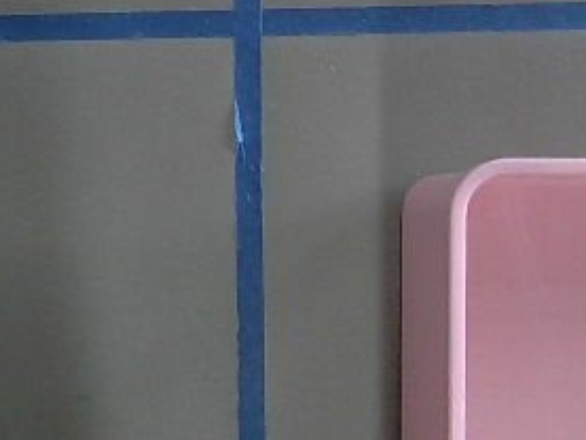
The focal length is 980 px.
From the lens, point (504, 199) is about 37.0 cm away.
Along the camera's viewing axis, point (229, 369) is 37.0 cm out.
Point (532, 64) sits 37.1 cm from the camera.
